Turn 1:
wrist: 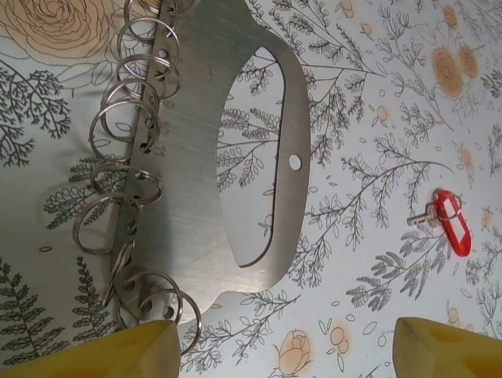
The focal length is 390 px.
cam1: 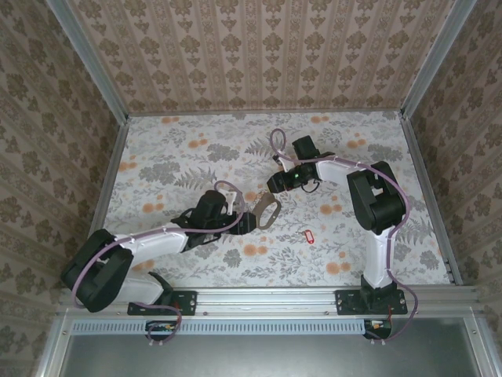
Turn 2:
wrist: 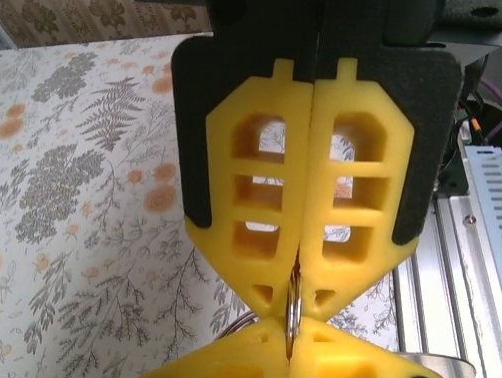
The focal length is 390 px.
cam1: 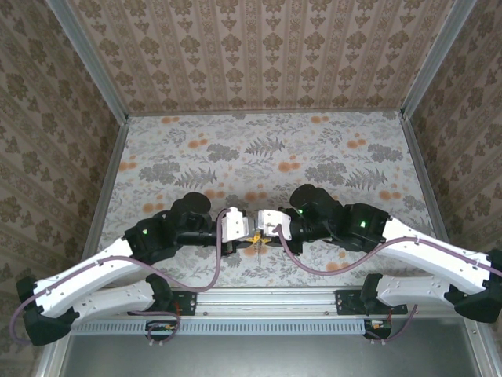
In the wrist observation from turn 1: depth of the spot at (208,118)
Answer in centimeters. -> 17 centimeters
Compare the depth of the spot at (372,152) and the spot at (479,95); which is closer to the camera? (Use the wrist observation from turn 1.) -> The spot at (372,152)
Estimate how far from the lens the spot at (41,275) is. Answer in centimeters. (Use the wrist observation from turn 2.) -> 43 centimeters
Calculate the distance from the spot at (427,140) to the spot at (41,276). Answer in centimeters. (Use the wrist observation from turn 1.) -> 23 centimeters
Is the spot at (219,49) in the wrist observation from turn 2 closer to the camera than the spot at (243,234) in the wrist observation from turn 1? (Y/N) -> Y
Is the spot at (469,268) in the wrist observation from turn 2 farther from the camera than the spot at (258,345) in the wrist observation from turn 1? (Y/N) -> Y
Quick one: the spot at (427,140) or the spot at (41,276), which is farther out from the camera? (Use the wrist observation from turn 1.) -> The spot at (427,140)
